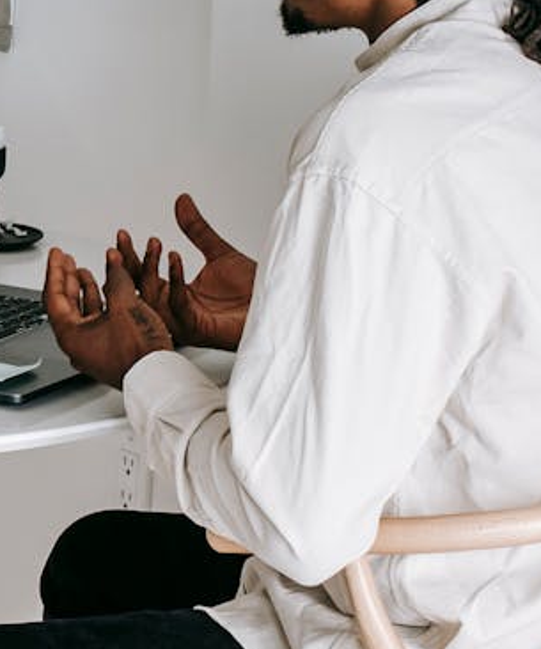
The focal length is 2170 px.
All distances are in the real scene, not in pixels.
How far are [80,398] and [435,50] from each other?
17.8 inches

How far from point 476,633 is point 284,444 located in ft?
0.73

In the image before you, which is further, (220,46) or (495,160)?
(220,46)

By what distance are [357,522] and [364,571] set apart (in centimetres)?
6

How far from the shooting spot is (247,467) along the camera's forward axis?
1523 mm

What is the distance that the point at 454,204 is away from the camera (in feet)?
4.90

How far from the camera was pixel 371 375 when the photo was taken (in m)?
1.49

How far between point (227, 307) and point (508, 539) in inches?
19.7

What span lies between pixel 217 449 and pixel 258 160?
0.79 metres

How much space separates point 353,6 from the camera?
1694 millimetres

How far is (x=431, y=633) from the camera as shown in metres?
1.64

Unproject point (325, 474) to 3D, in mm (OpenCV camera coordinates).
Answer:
(37, 102, 1495)

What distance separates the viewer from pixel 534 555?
63.8 inches

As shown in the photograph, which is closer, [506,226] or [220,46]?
[506,226]

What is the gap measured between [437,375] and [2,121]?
1349mm

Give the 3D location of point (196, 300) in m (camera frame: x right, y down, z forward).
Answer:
(-0.07, -0.02, 1.91)

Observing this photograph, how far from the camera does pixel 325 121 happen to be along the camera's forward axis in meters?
1.52

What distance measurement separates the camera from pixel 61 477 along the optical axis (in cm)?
272

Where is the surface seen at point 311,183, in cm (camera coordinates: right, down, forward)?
(3, -10, 150)

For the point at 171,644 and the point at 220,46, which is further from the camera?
the point at 220,46

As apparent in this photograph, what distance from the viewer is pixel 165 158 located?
101 inches
